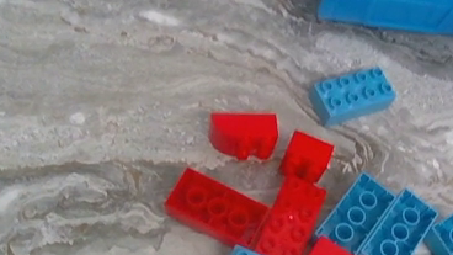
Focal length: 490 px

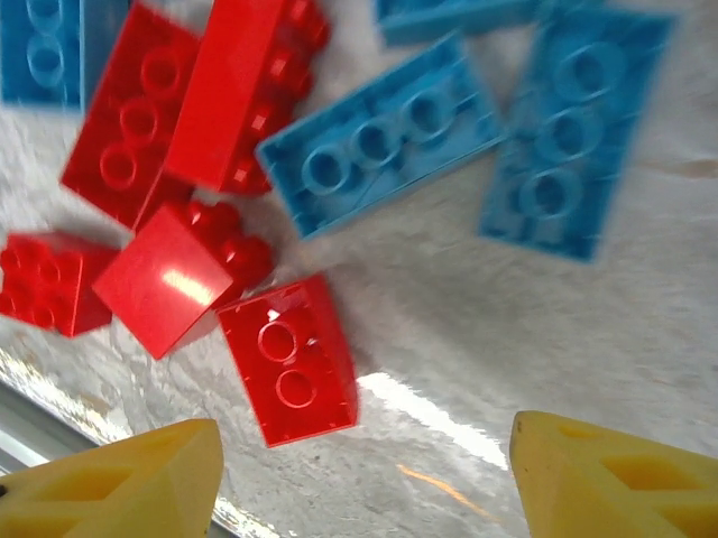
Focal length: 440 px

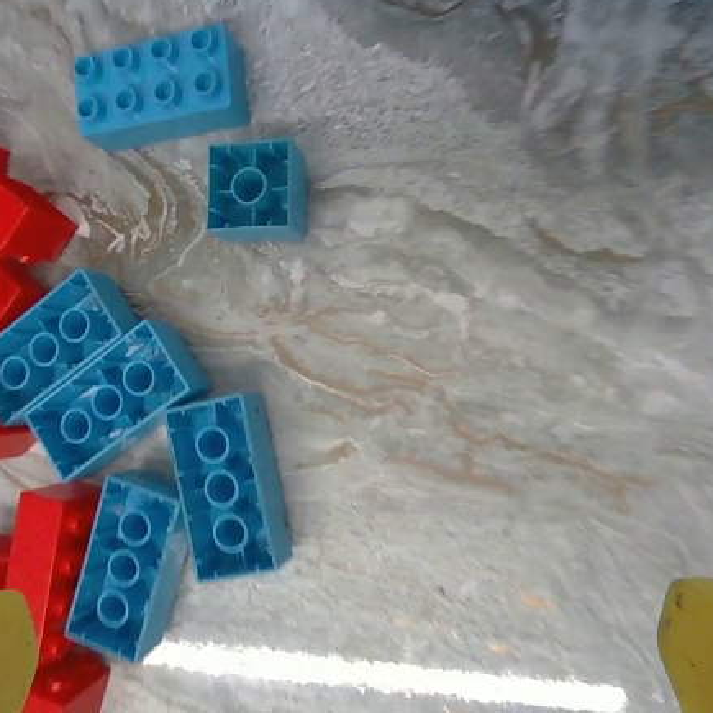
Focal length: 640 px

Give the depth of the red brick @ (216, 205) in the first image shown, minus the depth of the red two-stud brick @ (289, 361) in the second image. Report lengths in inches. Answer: 7.5 inches.
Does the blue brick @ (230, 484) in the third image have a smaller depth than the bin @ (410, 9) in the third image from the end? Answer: Yes.
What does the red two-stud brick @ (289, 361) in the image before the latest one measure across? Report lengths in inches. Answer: 1.4 inches.
